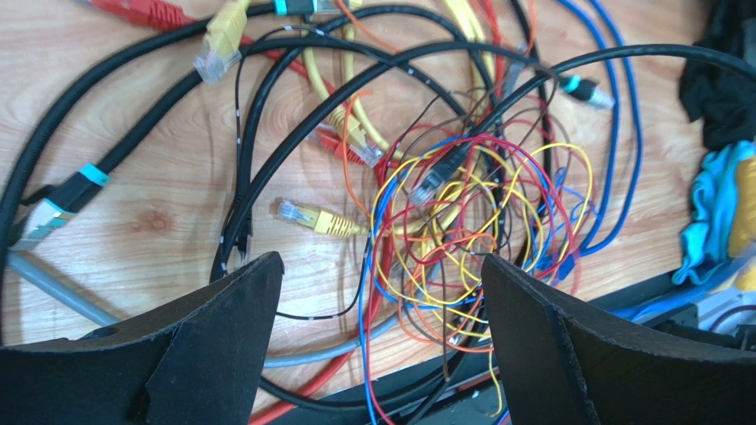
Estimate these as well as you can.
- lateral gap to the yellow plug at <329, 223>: left: 1.2 in
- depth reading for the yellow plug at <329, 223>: 8.7 in
